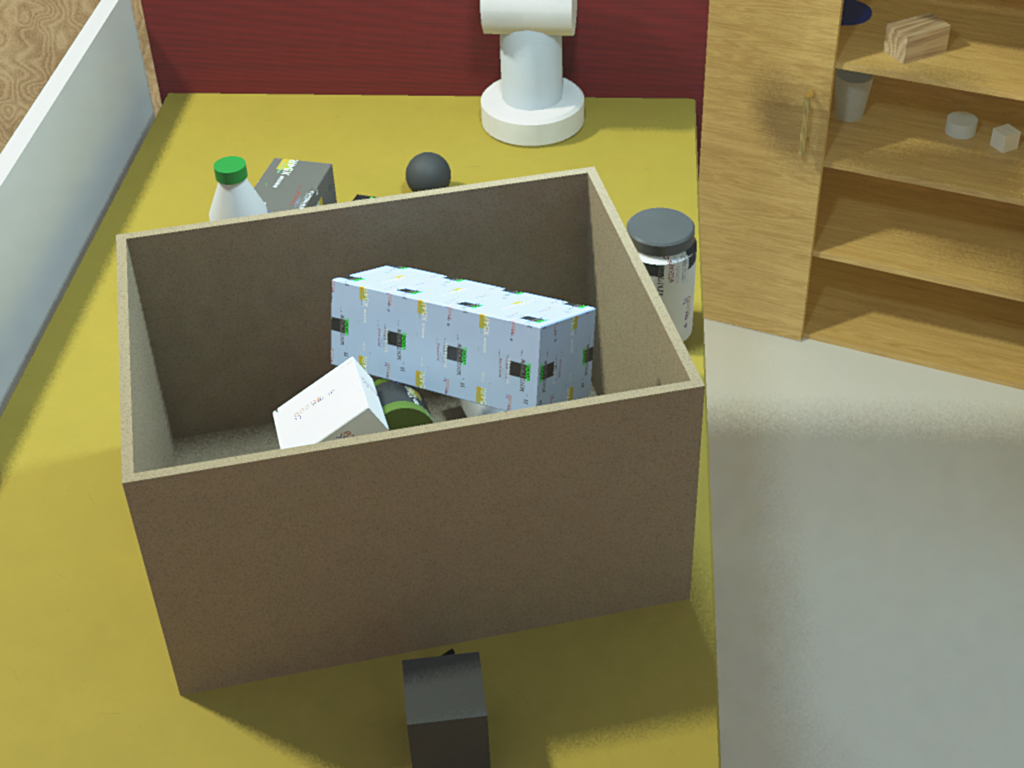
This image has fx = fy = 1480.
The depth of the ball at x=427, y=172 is 62.8 inches.
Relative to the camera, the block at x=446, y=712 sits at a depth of 39.8 inches.
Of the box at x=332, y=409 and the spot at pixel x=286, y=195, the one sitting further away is the spot at pixel x=286, y=195.
